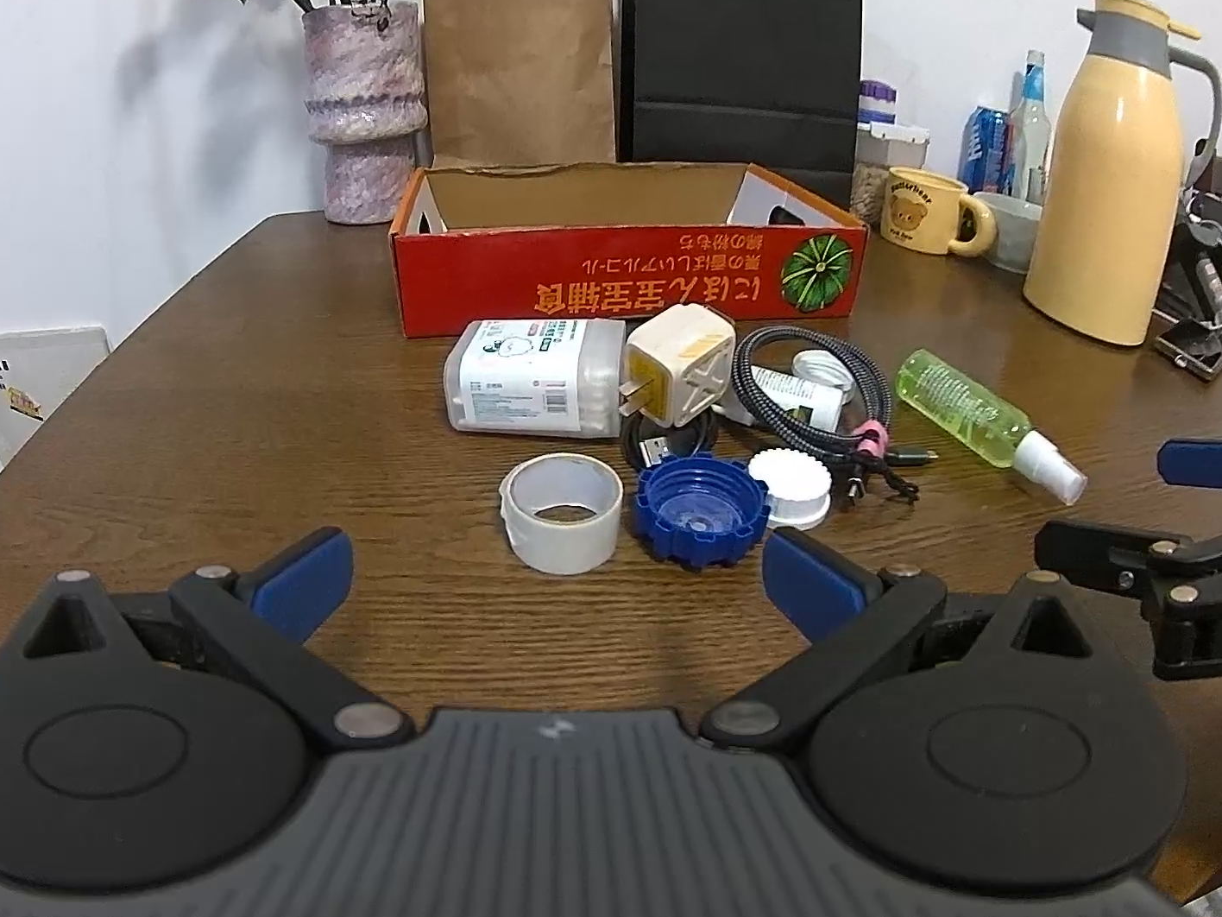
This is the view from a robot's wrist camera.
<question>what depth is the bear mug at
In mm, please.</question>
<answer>591 millimeters.</answer>
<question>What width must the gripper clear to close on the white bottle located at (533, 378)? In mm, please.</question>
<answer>82 millimeters.</answer>
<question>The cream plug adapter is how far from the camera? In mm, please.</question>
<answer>271 millimeters.</answer>
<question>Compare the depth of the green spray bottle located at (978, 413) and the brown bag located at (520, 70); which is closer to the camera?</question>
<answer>The green spray bottle.</answer>
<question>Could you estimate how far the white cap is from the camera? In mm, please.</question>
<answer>257 millimeters.</answer>
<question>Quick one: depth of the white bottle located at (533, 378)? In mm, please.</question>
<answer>296 millimeters.</answer>
